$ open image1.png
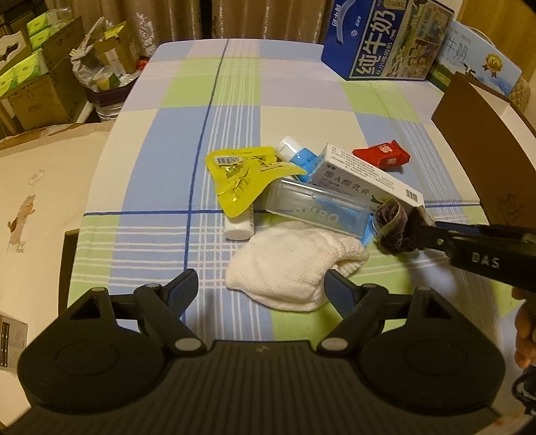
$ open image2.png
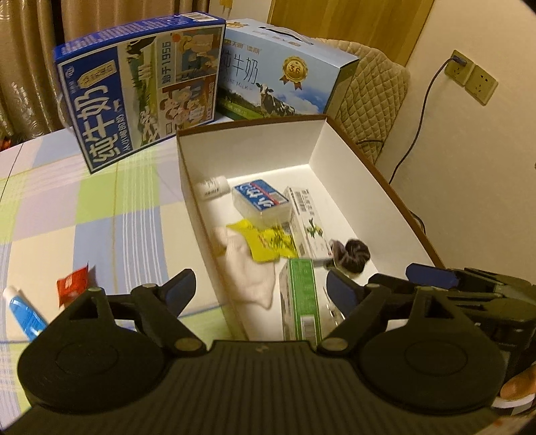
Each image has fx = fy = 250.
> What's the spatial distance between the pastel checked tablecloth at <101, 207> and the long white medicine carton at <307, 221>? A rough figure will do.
12 inches
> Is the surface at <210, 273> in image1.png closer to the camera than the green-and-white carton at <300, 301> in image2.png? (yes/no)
yes
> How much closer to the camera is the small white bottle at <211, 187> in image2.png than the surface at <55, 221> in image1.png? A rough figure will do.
5 inches
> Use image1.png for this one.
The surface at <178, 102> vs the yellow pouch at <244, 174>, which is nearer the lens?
the yellow pouch at <244, 174>
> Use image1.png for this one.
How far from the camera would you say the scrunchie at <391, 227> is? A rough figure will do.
8 inches
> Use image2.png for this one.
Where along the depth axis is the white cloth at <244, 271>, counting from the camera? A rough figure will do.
11 inches
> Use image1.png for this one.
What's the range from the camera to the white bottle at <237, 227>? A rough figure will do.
8 inches
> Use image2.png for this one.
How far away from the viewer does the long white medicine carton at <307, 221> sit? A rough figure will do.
14 inches
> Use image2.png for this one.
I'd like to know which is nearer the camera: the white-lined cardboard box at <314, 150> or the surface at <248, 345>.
the surface at <248, 345>
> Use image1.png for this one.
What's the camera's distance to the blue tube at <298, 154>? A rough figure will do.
10 inches
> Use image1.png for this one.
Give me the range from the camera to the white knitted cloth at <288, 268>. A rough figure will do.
7 inches
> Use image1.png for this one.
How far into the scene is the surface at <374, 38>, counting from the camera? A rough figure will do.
13 inches
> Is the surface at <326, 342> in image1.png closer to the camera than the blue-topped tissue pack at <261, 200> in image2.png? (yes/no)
yes
